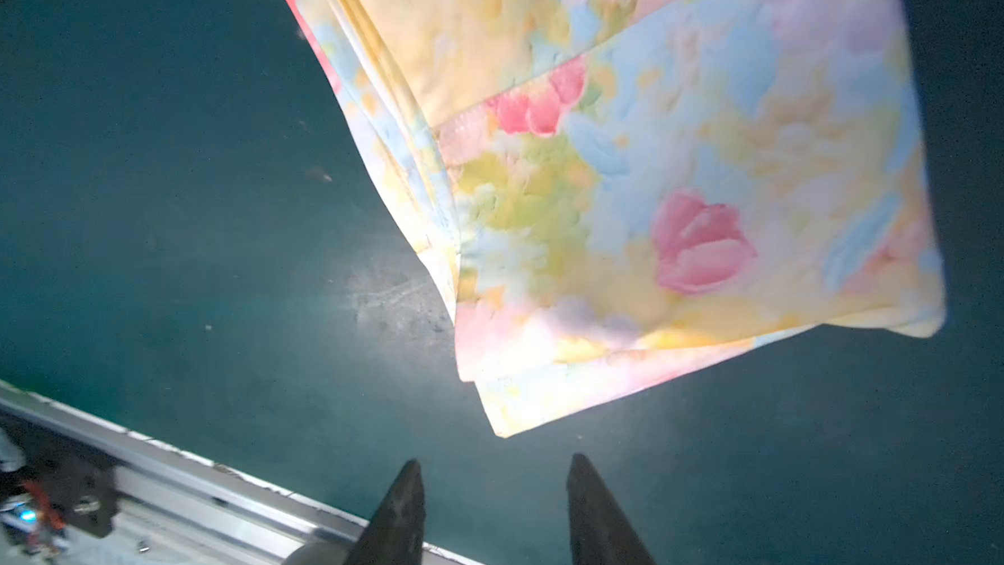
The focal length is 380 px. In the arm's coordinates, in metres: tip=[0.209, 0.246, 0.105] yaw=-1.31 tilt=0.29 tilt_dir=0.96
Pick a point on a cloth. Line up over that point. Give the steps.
Cloth: pixel (638, 127)
Where the gripper would land: (526, 370)
Error right in the image: about 0.036 m
Error up in the image: about 0.088 m
Image right, in the arm's axes = (cos(yaw), sin(yaw)) = (cos(-1.31), sin(-1.31)) = (0.258, -0.966)
Image up, in the arm's axes = (-sin(yaw), cos(yaw)) = (0.966, 0.258)
Move = error right * image right + error up * image up = 0.036 * (0.258, -0.966) + 0.088 * (0.966, 0.258) = (0.094, -0.012) m
New position = tip + move = (0.209, 0.246) + (0.094, -0.012) = (0.303, 0.234) m
Length of the move = sqrt(0.094^2 + (-0.012)^2) = 0.095 m
Lined up to begin with (within 0.02 m)? 0.095 >= 0.02, so no
